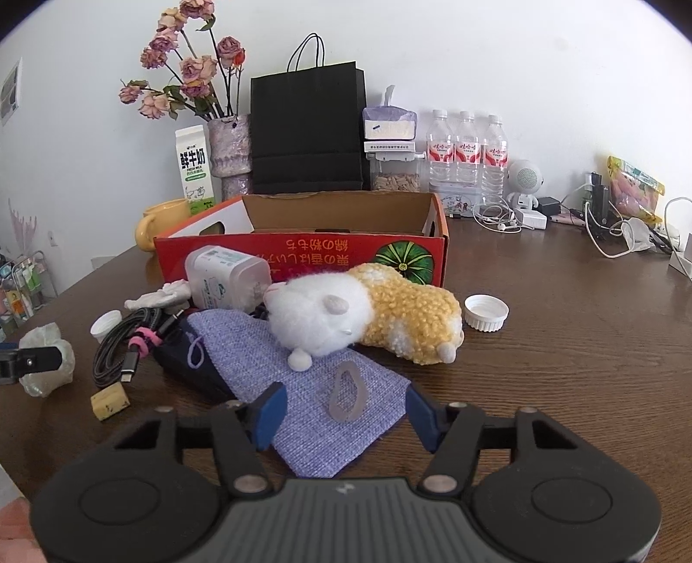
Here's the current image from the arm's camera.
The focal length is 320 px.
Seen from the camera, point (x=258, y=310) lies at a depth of 0.259 m.
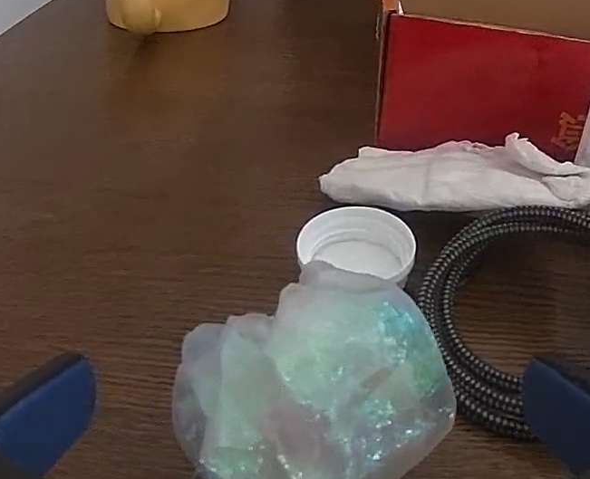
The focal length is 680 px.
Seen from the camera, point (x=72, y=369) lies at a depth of 0.125 m.
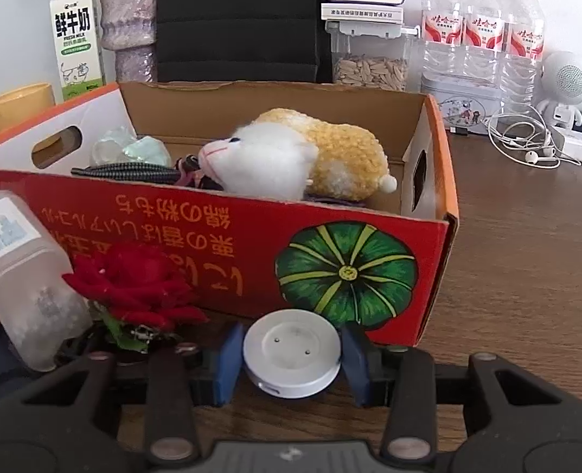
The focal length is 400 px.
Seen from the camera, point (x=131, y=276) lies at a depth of 0.153 m.
